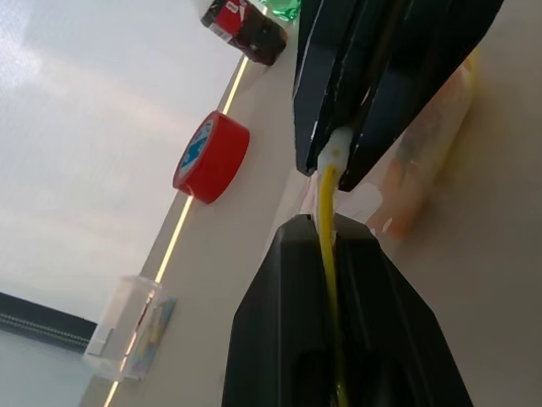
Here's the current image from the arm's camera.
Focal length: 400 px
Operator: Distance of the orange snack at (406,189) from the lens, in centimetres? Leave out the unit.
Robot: 18.6
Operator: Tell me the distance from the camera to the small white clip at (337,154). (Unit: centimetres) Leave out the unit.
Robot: 7.8
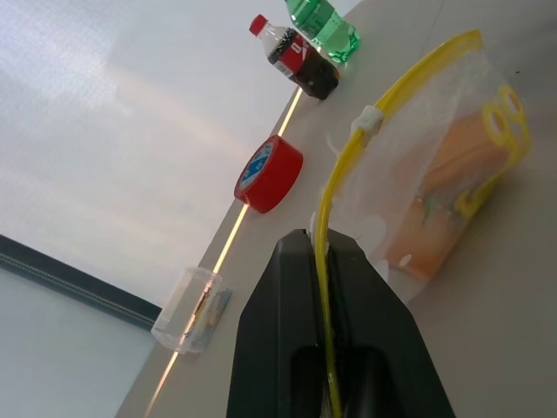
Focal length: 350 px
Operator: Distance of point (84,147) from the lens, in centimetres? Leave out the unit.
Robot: 71.9
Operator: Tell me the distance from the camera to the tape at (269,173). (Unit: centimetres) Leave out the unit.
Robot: 45.5
